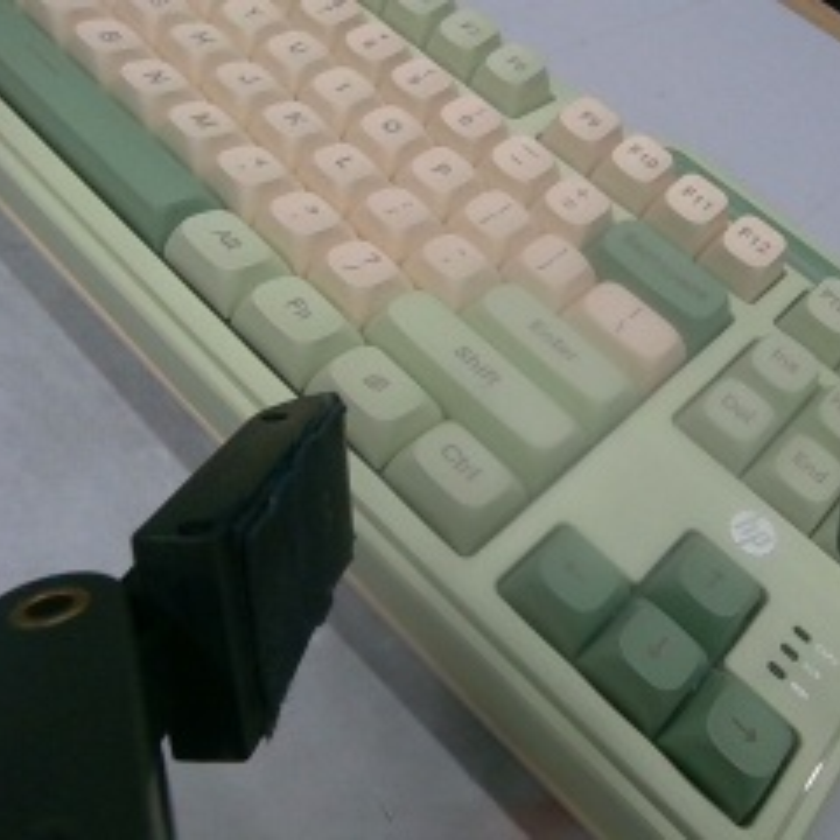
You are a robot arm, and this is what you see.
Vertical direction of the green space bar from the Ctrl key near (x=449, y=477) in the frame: up
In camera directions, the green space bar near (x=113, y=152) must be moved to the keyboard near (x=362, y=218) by 5.3cm to the right, 1.3cm down and 0.9cm forward.
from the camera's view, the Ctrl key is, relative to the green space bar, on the right.
